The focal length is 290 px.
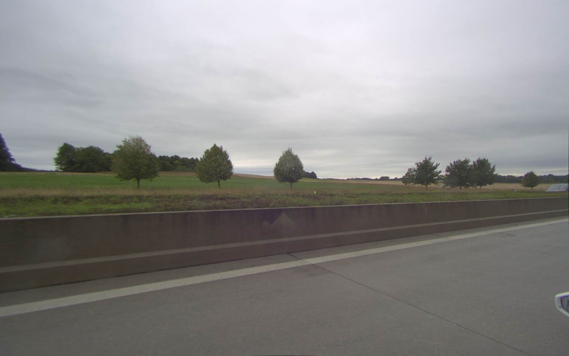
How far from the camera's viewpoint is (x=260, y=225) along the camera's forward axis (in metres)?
5.86

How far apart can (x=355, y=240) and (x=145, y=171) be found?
3277cm

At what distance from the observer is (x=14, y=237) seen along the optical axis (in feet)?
12.8

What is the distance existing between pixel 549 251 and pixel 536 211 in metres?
8.82

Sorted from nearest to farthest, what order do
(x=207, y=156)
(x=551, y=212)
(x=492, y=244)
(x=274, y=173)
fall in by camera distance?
1. (x=492, y=244)
2. (x=551, y=212)
3. (x=207, y=156)
4. (x=274, y=173)

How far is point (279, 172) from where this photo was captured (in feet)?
144

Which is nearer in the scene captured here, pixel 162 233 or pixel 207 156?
pixel 162 233

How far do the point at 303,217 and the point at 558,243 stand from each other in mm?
6606

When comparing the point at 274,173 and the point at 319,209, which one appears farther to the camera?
the point at 274,173

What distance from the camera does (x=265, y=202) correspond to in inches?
259

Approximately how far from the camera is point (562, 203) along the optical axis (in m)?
15.2

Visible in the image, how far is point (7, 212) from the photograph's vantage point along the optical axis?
14.3ft

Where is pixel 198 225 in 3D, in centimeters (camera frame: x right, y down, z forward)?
(-157, 78, 521)

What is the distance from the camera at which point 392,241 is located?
24.0 ft

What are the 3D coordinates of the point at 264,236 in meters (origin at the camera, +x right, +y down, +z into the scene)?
(-0.45, 1.08, 5.86)

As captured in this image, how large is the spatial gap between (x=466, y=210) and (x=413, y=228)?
305 centimetres

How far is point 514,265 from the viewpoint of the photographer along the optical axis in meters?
5.31

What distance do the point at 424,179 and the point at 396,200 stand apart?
197ft

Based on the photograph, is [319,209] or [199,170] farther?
[199,170]

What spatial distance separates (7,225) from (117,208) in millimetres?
1333

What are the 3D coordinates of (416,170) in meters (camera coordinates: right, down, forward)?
(28.51, -1.98, 64.18)

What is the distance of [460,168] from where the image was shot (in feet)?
231

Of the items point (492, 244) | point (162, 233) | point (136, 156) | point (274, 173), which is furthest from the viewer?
point (274, 173)
